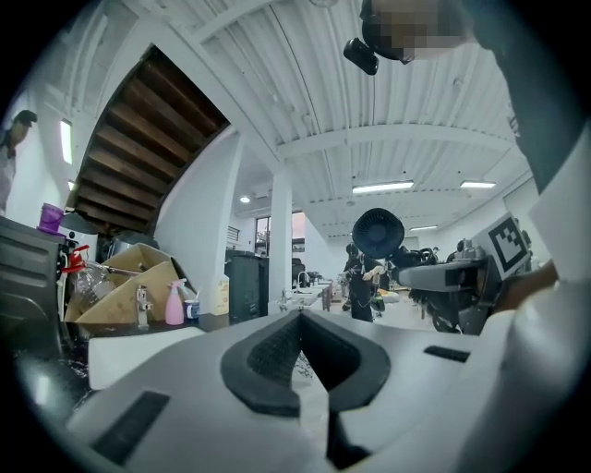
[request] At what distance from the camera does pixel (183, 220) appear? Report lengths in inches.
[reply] Close to 52.8 inches.
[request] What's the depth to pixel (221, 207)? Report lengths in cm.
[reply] Its depth is about 112.2 centimetres.
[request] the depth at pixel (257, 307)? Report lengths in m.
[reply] That's 1.476 metres.
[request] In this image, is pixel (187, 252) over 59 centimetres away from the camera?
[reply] yep
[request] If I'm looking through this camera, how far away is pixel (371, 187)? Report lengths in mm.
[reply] About 2153 millimetres from the camera.
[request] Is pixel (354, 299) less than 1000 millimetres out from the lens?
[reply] nope
